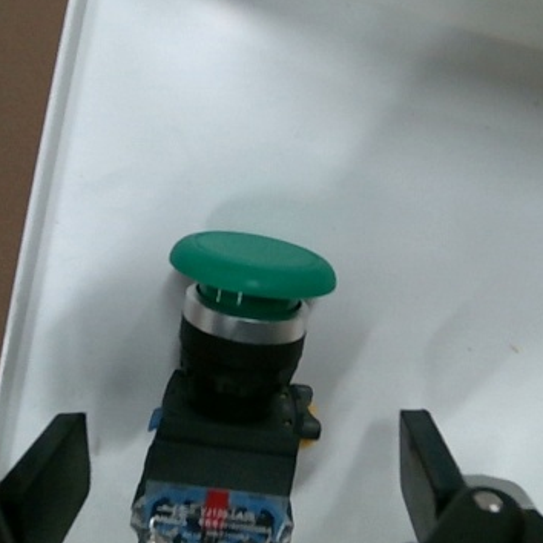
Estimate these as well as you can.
Find how much the green-capped button at (x=253, y=272) is above or below the end effector axis, per the wrist camera. Tell me briefly. Answer: 51 millimeters up.
How far off is the green-capped button at (x=253, y=272) from whoever took this picture? Tell me briefly. Answer: It's roughly 125 millimeters from the lens.
Which direction and how far sideways to align the fingertips with the green-capped button at (x=253, y=272)? Tell me briefly. Answer: It comes to 4 millimeters to the right.
